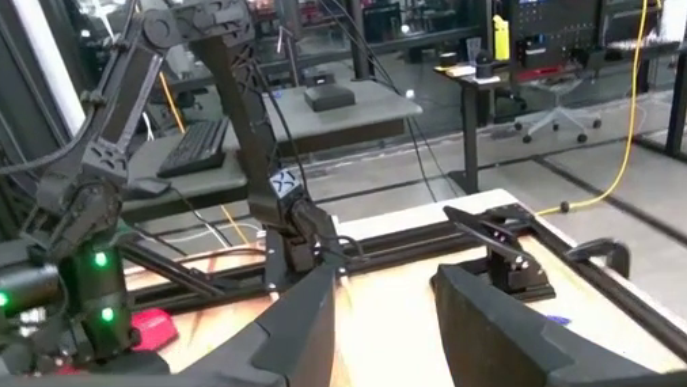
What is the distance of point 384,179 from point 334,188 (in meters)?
0.367

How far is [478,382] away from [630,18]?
9.384ft

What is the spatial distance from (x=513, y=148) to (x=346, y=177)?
4.326ft

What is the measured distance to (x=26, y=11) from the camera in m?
2.760

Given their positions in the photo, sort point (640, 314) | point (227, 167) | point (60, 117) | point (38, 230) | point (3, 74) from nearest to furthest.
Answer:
point (38, 230) → point (640, 314) → point (227, 167) → point (3, 74) → point (60, 117)

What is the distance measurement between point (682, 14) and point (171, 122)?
11.016 feet

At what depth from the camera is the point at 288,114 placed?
1123 mm

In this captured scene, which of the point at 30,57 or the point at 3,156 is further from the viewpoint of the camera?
the point at 30,57

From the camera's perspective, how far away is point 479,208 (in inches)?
31.41

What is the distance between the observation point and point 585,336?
486mm

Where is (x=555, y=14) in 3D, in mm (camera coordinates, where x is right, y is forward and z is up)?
(1023, 2111, 862)

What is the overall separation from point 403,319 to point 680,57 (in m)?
3.149

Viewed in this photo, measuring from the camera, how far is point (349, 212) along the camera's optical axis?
2.794 m

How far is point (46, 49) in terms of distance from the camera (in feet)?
9.423

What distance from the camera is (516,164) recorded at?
10.259 feet

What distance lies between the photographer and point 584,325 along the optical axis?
1.643 ft

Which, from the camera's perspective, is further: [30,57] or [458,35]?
[458,35]

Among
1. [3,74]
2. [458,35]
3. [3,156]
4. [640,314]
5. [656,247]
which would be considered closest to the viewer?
[640,314]

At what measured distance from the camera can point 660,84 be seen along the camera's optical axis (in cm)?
366.1

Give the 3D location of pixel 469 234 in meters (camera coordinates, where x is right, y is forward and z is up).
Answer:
(0.157, 0.544, -0.051)

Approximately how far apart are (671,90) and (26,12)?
15.912 feet

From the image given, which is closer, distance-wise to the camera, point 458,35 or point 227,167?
point 227,167

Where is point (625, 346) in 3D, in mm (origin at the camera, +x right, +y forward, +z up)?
(305, 463, -166)
